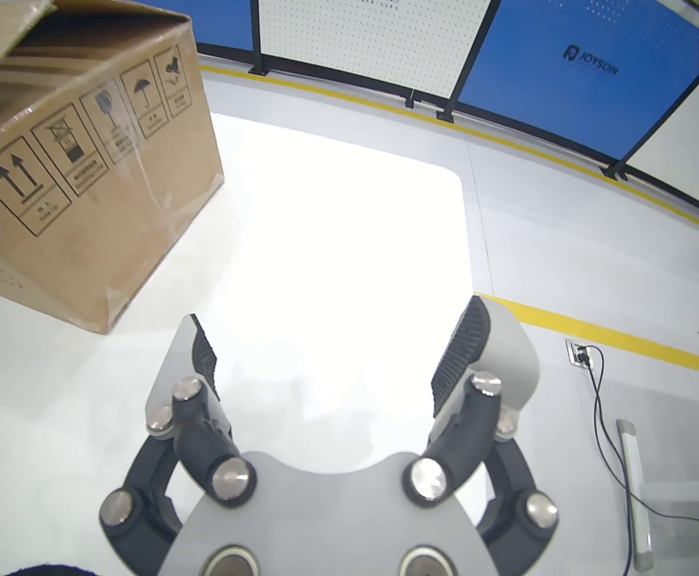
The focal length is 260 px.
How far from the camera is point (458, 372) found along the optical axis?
0.284ft

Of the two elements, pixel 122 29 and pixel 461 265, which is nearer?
pixel 122 29

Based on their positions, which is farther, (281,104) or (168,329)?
(281,104)

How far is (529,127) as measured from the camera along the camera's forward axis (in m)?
1.939

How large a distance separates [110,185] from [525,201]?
1913mm

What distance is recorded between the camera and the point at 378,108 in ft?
5.930

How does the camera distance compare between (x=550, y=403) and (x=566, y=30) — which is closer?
(x=550, y=403)

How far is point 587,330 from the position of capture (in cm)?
109.6

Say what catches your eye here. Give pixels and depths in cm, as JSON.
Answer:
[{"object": "box", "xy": [93, 162], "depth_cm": 16.9}]

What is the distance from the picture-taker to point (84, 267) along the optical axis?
0.189 metres

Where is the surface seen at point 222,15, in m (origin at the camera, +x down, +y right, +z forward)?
(-1.888, -0.800, 1.646)

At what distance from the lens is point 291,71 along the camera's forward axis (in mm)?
1891

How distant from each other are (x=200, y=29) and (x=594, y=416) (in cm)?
314.3

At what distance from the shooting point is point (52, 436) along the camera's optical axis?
18.4 centimetres

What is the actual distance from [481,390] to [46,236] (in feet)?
0.805

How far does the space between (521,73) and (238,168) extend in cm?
233.2

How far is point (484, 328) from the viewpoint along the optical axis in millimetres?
86

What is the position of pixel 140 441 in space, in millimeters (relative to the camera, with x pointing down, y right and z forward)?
(114, -149, 193)
